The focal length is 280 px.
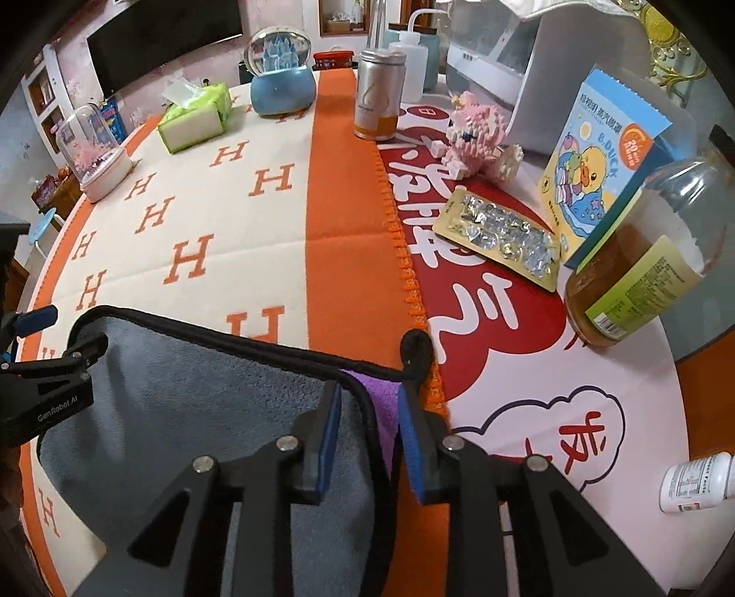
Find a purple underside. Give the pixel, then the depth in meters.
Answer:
[381, 399], 0.145 meters

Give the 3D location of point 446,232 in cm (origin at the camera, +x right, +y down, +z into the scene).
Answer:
(6.3, -5.3, 21.7)

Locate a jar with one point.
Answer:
[644,257]

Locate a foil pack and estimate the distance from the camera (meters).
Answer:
(501, 239), 0.212 meters

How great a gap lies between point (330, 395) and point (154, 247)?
0.246 meters

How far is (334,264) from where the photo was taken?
0.203 m

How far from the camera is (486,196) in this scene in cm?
25.2

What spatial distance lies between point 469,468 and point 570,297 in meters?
0.186

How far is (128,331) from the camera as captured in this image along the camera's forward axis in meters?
0.162

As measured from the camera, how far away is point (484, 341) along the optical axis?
0.580 feet

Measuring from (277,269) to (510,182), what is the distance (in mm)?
261

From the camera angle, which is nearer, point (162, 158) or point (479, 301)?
point (479, 301)

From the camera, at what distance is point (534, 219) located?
242 millimetres

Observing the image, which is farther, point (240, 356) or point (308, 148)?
point (308, 148)

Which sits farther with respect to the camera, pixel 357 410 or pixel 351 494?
pixel 357 410

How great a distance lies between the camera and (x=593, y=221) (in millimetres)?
167

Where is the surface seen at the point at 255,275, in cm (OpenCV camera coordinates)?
(-8.4, -1.8, 19.9)

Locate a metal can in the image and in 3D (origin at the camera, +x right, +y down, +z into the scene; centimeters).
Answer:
(379, 96), at (1.2, -22.1, 24.9)

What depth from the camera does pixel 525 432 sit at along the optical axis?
14.5 centimetres

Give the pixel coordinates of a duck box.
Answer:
(597,161)

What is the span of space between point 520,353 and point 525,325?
2.3 cm

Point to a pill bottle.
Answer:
[698,482]

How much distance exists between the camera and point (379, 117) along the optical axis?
10.63 inches
